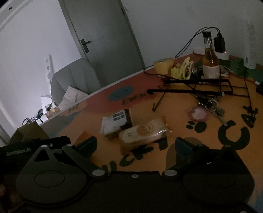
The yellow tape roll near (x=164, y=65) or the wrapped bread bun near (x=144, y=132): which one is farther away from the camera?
The yellow tape roll is more distant.
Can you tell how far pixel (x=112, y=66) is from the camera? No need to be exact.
Maybe 185 cm.
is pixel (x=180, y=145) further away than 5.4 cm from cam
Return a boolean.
true
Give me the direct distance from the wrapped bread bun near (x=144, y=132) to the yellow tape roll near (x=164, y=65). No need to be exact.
Somewhere around 27 cm.
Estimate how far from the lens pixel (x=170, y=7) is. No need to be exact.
Close to 65 cm.
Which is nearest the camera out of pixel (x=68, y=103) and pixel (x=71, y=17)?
Pixel (x=68, y=103) is nearer.
